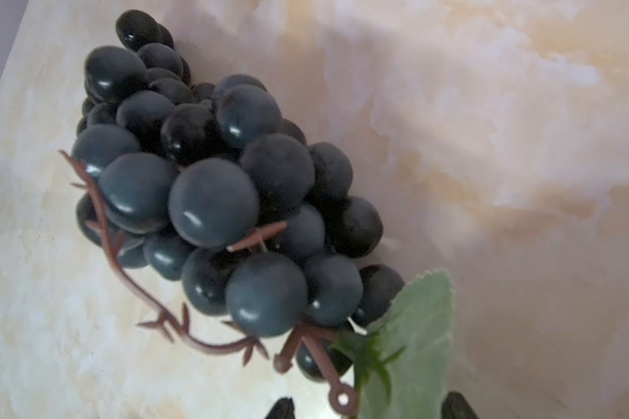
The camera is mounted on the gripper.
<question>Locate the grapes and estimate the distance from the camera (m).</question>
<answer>(222, 190), 0.077 m</answer>
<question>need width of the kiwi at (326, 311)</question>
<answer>I'd need a view that shows the kiwi, and this one doesn't.</answer>
